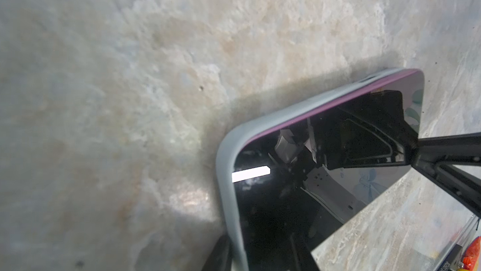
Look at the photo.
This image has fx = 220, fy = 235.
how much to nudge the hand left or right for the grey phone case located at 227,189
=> 1.1 cm left
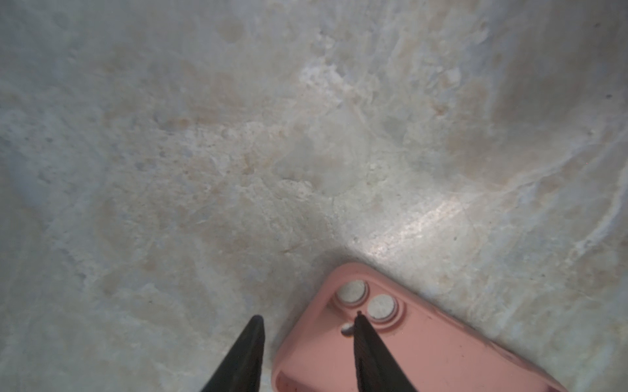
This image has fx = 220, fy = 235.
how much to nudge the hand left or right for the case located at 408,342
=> 5.1 cm right
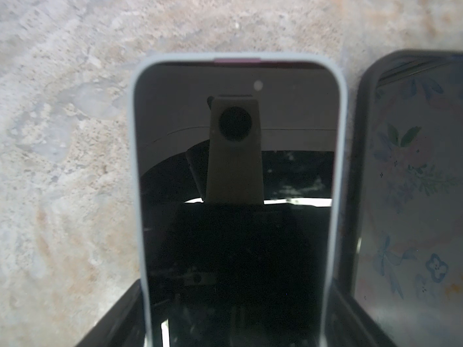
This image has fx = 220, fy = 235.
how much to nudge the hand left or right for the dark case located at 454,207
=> 8.9 cm right
